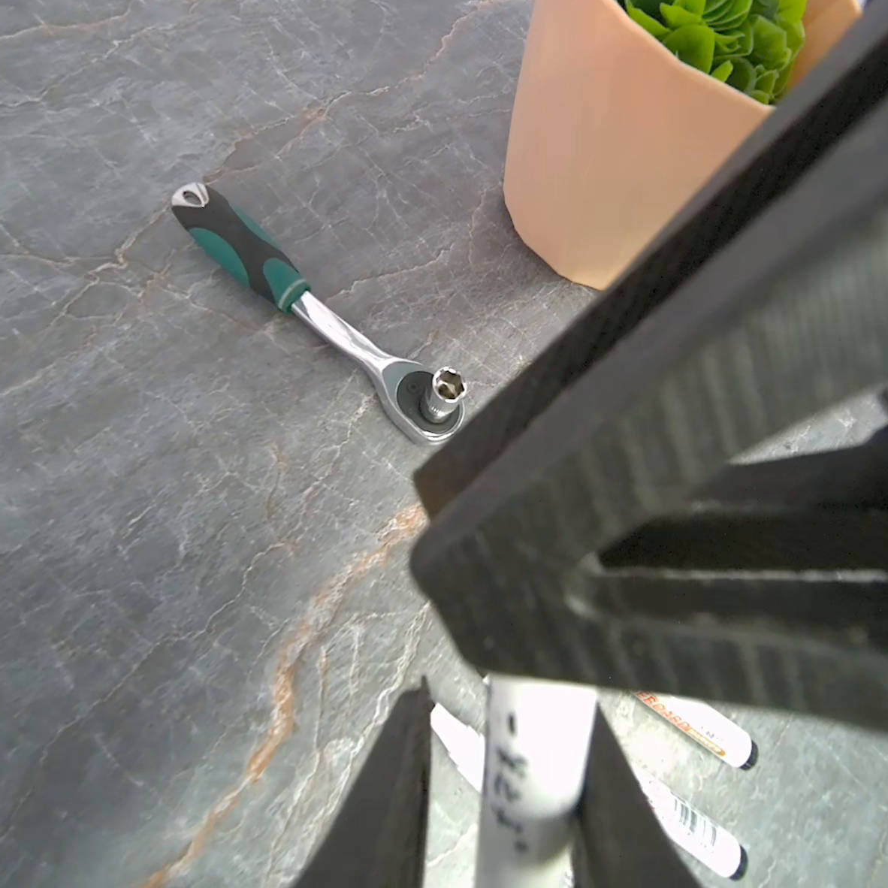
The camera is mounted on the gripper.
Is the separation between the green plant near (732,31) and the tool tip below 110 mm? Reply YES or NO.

NO

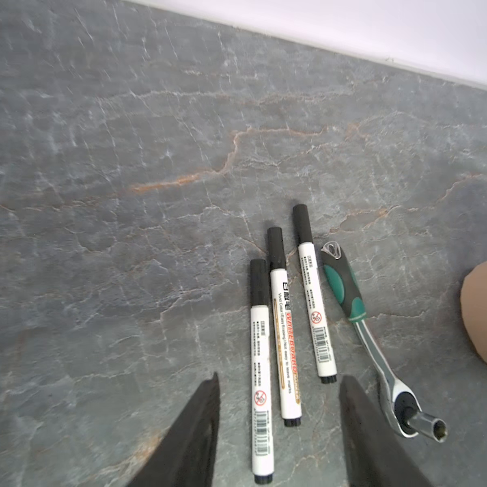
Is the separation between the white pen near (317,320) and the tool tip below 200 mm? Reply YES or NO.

YES

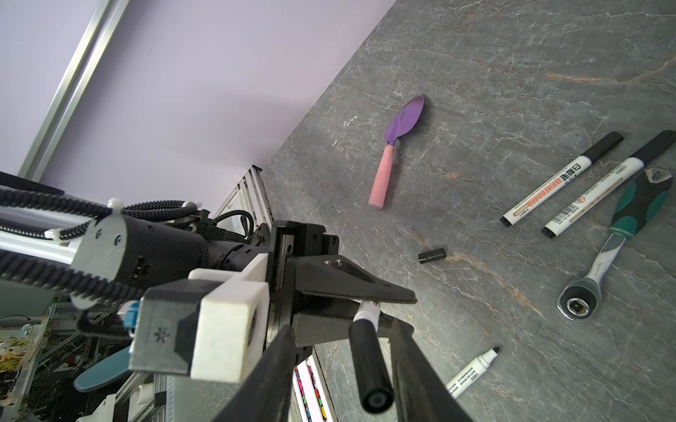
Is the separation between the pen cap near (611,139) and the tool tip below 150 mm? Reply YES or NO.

NO

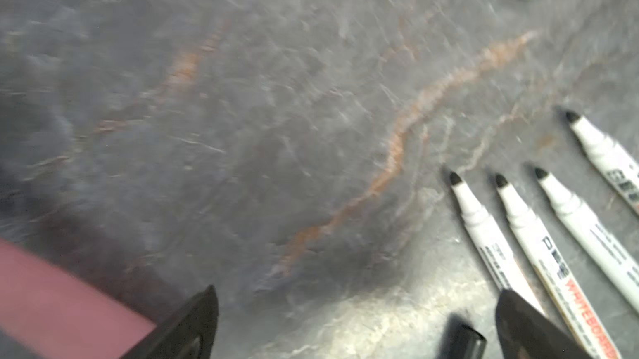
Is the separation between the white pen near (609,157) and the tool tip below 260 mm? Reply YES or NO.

YES

